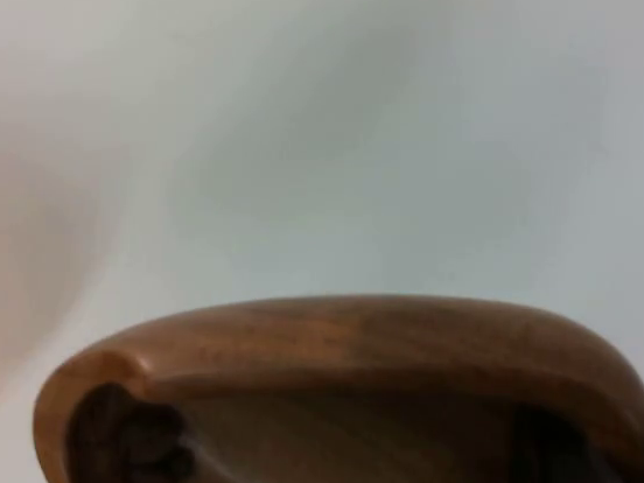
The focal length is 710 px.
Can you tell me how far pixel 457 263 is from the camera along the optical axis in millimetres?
373

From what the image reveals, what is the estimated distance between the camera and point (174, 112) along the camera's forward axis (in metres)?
0.363

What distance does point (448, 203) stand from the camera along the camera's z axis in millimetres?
375

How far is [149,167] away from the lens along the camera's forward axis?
360 mm

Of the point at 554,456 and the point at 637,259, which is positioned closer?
the point at 554,456

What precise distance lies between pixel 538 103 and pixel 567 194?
5.1cm

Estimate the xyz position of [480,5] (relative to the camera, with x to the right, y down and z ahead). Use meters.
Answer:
(0.085, -0.127, 0.386)

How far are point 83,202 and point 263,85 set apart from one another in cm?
10.8

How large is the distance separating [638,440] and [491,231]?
27.7 cm

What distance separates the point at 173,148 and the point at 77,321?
3.85 inches

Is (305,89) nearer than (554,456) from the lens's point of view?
No

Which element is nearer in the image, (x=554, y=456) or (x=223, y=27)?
(x=554, y=456)

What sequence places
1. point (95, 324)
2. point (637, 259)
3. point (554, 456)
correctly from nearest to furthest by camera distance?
point (554, 456) → point (95, 324) → point (637, 259)

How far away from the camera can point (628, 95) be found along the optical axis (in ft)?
1.283

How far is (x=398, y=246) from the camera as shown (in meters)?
0.370

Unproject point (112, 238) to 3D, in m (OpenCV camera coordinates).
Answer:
(-0.104, -0.001, 0.355)

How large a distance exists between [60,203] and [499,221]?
0.225 meters

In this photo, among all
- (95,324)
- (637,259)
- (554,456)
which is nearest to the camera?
(554,456)

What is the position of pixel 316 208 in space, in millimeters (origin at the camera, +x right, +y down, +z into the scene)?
(-3, -17, 367)

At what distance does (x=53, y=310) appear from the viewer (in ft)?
1.144

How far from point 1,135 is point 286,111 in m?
0.140

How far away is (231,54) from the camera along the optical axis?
36.9cm

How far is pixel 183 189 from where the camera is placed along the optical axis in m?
0.361
